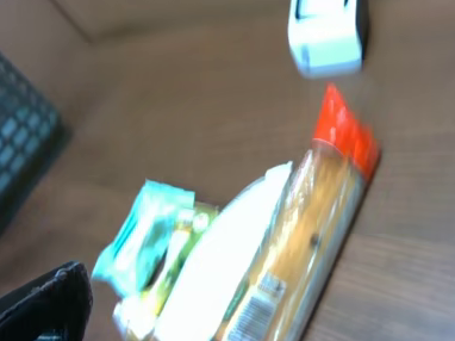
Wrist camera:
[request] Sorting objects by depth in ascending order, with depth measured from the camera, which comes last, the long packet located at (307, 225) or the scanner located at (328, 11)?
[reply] the scanner
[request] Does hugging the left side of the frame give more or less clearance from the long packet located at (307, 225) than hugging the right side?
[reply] more
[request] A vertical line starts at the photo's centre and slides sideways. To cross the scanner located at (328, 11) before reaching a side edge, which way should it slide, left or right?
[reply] right
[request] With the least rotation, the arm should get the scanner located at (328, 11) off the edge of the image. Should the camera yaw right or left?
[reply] left
